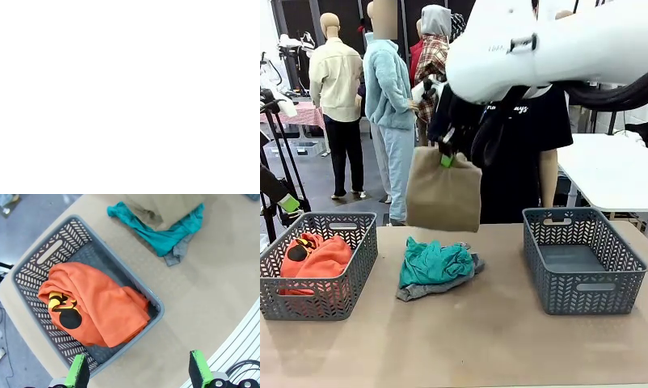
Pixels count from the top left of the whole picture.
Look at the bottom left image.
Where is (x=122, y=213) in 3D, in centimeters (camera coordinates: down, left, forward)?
(-20.7, 2.1, 48.7)

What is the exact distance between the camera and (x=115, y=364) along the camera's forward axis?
0.47 m

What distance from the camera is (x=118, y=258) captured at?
1.232ft

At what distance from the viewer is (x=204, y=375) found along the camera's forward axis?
0.322ft

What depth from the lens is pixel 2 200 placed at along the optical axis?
1.55m

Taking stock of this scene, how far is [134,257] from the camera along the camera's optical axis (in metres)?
0.51

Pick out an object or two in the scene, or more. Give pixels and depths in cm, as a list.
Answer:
- orange-red garment (99,307): 39.9 cm

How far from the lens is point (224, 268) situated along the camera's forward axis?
46.5 centimetres

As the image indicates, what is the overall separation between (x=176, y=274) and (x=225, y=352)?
31.6cm

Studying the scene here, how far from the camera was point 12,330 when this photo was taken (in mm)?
1505

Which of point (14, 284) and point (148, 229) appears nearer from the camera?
point (14, 284)

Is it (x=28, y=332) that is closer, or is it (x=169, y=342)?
(x=169, y=342)

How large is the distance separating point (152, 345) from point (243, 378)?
0.37 meters

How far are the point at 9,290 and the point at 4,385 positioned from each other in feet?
4.89

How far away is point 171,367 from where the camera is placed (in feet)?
1.46

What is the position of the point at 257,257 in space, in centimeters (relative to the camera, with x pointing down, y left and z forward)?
(-9.3, -35.0, 45.4)

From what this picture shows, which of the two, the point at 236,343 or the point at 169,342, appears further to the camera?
the point at 236,343

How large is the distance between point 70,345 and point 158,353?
21.3 cm
